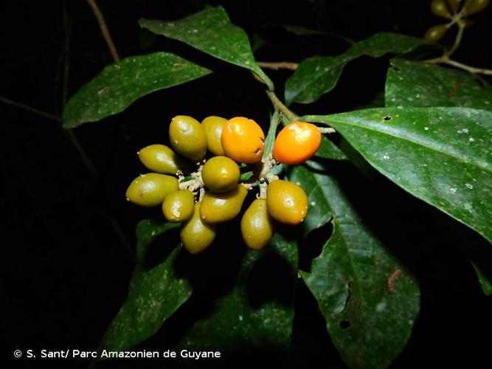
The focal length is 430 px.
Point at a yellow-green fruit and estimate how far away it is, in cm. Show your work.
Location: (151, 189)
Opposite edges: (126, 195), (177, 181)
Size in the image = √((177 − 126)² + (195 − 181)²) = 53 px
Actual size ≈ 1.9 cm
Depth = focal length × actual size / size in the image = 430 × 1.9 / 53 = 15.4 cm
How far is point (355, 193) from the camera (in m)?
0.217
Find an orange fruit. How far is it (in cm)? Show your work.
Location: (296, 142)
Opposite edges: (274, 157), (318, 129)
Size in the image = √((318 − 274)² + (157 − 129)²) = 52 px
Actual size ≈ 1.8 cm
Depth = focal length × actual size / size in the image = 430 × 1.8 / 52 = 14.9 cm
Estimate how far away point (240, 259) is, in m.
0.208
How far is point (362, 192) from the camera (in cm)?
21.8
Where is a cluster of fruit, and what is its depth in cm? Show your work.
Location: (223, 177)
Opposite edges: (129, 186), (313, 153)
Size in the image = √((313 − 129)² + (186 − 153)²) = 187 px
Actual size ≈ 6.5 cm
Depth = focal length × actual size / size in the image = 430 × 6.5 / 187 = 14.9 cm
